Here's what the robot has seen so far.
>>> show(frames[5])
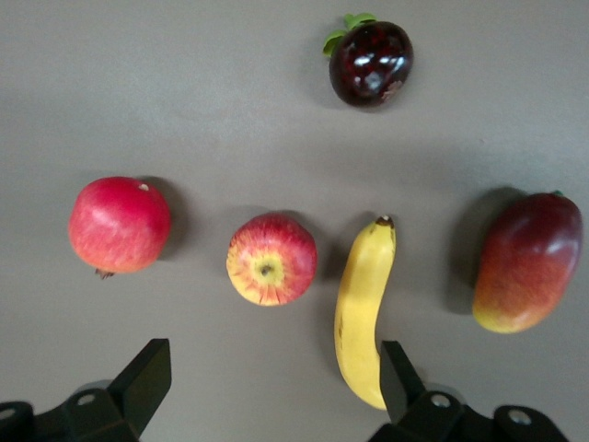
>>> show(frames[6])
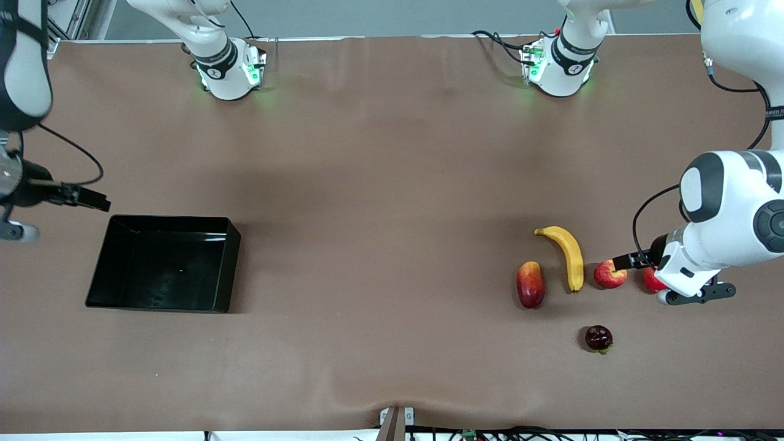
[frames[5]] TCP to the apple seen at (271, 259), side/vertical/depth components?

0.9 cm left, 2.7 cm up and 10.8 cm forward in the hand's frame.

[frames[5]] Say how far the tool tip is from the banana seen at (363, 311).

Estimated at 15.4 cm.

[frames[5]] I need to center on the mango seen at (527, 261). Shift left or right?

Easy: right.

